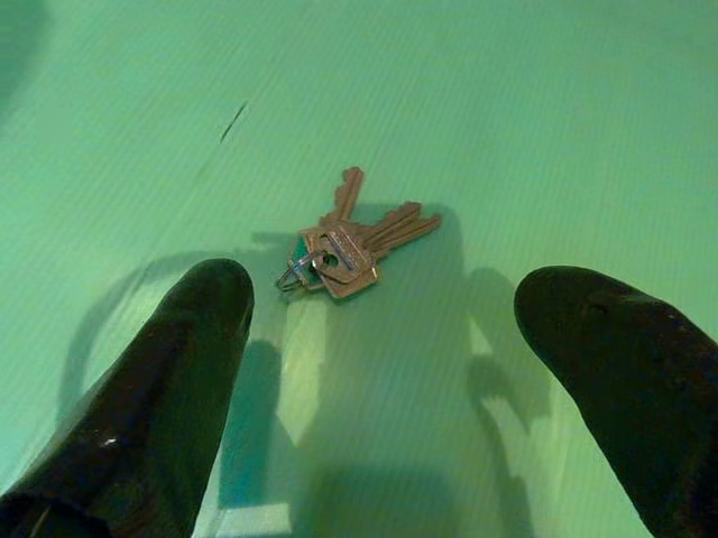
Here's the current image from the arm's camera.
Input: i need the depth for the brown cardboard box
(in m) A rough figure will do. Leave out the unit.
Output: not in view
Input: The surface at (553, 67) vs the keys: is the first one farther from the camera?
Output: yes
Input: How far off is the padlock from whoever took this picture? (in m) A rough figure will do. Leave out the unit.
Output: not in view
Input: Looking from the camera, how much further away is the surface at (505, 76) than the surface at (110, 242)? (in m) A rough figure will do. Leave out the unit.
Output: 0.05
